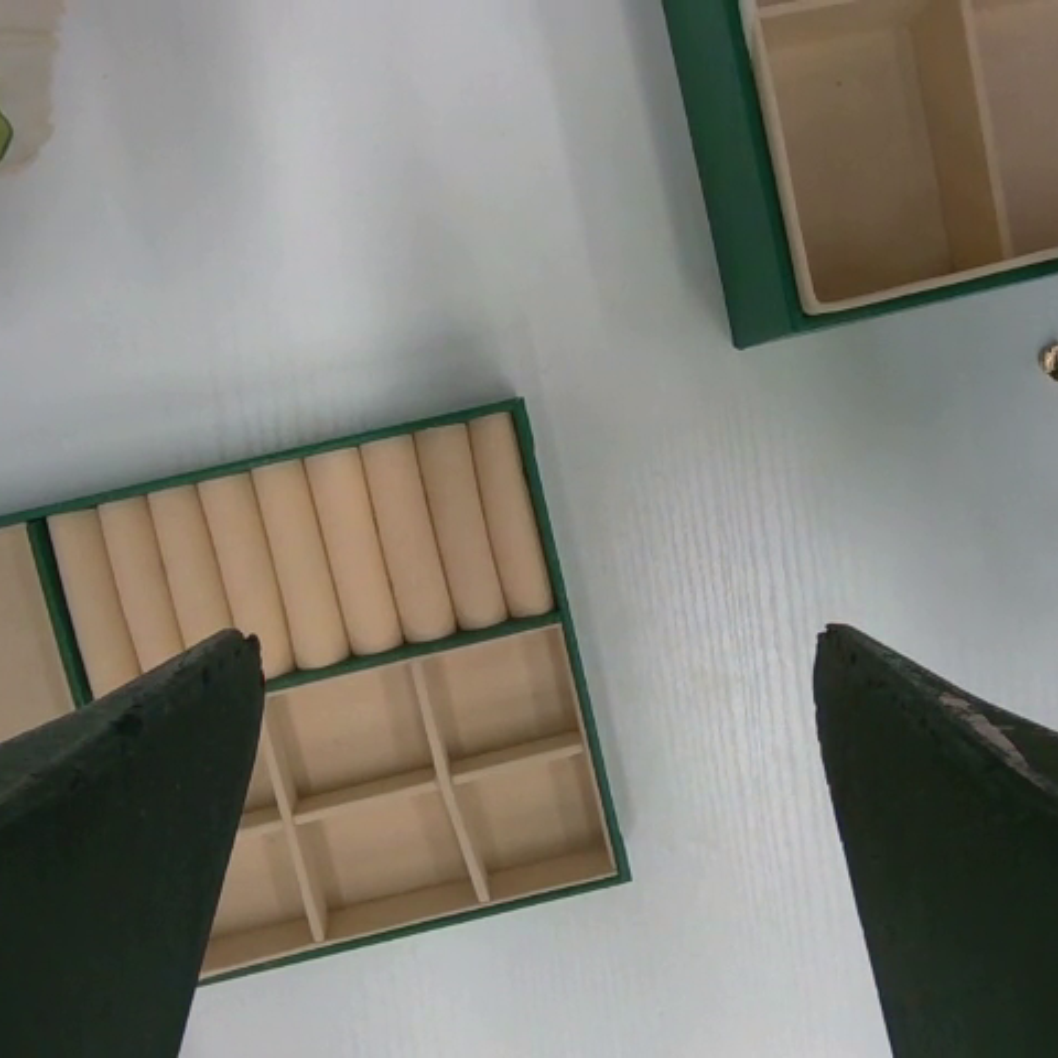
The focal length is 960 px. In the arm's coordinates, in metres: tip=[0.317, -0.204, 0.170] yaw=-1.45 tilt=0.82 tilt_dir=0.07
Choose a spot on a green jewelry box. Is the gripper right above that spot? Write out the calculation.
Green jewelry box: pixel (358, 545)
Going straight down, the gripper lands at: (509, 564)
Error right in the picture ≈ -0.045 m
Error up in the picture ≈ 0.005 m
Picture right, in the arm's axes = (cos(yaw), sin(yaw)) = (cos(-1.45), sin(-1.45)) = (0.121, -0.993)
Picture up, in the arm's axes = (-sin(yaw), cos(yaw)) = (0.993, 0.121)
Move = error right × picture right + error up × picture up = -0.045 × (0.121, -0.993) + 0.005 × (0.993, 0.121) = (0.000, 0.045) m
New position = tip + move = (0.317, -0.204) + (0.000, 0.045) = (0.317, -0.159) m
Distance to move = √(0.000² + 0.045²) = 0.045 m
Lined up (within 0.02 m)? 0.045 ≥ 0.02, so no
